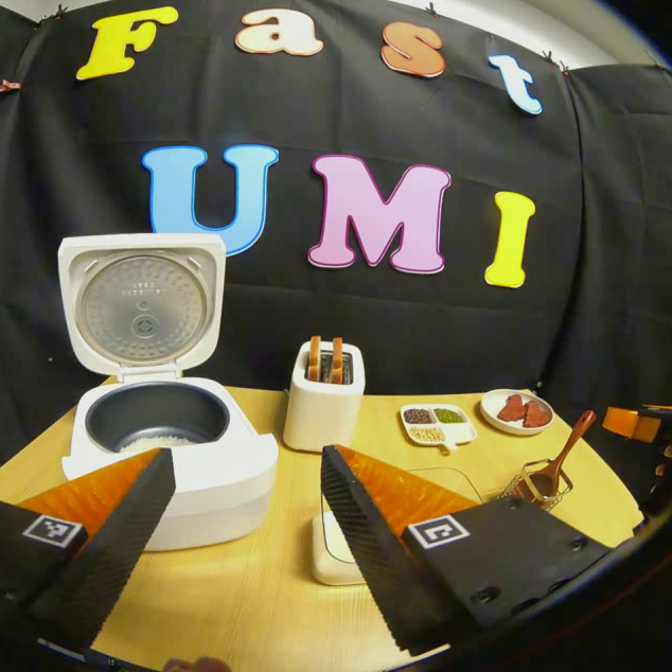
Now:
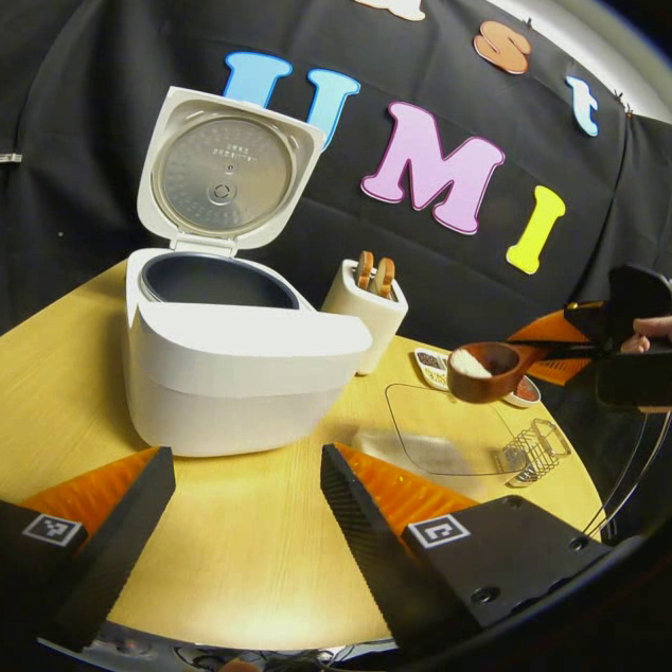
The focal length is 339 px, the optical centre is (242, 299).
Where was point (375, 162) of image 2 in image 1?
[316, 229]
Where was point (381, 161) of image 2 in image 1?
[321, 227]
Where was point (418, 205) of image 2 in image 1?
[372, 260]
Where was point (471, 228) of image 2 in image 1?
[436, 265]
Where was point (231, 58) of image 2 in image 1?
[147, 158]
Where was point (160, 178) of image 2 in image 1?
[85, 328]
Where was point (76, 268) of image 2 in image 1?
[73, 387]
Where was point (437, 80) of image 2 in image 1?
[355, 115]
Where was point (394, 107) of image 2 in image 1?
[319, 163]
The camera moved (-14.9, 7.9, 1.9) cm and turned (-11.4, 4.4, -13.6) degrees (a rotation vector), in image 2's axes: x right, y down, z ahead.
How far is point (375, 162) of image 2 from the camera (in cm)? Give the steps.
In image 1: (316, 229)
Lens distortion: too large to triangulate
Depth ≈ 69.8 cm
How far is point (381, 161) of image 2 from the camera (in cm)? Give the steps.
In image 1: (321, 227)
Lens distortion: too large to triangulate
Depth ≈ 69.5 cm
